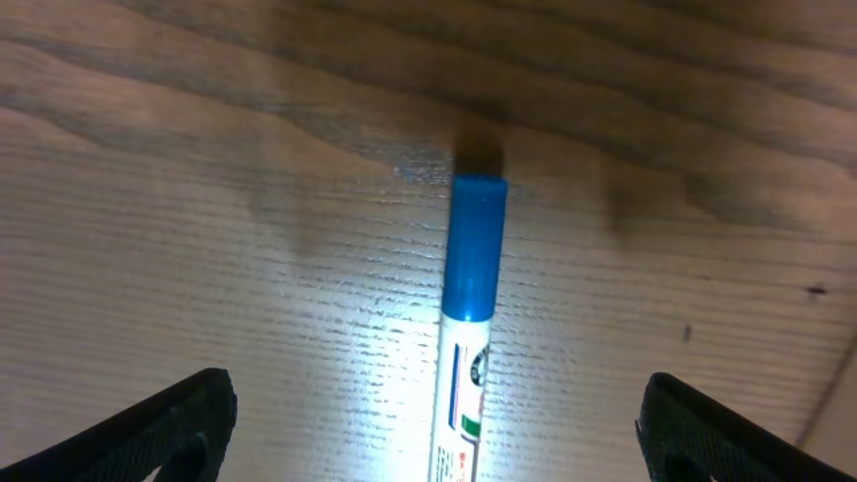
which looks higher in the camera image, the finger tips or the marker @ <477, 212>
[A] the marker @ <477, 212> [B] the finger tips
A

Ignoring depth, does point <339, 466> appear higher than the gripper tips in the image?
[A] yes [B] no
B

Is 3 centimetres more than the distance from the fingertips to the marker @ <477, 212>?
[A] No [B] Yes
A

